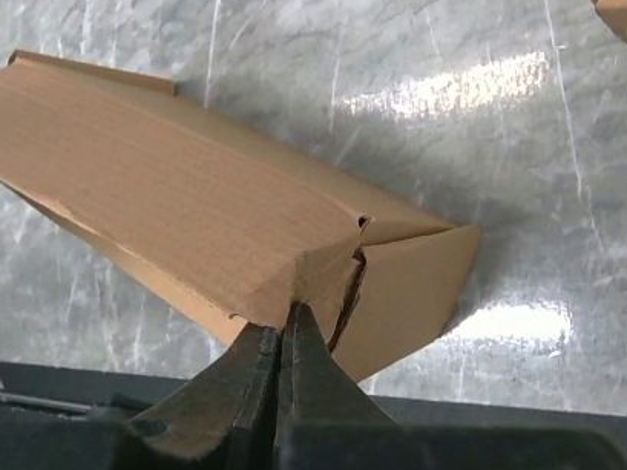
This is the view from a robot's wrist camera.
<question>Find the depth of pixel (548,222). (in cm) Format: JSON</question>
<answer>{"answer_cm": 21.7}</answer>
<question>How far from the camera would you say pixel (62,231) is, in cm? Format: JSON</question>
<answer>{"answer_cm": 39.3}</answer>
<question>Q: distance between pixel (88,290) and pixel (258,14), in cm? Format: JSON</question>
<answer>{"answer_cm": 20.9}</answer>
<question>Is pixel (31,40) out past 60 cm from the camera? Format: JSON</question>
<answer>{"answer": false}</answer>
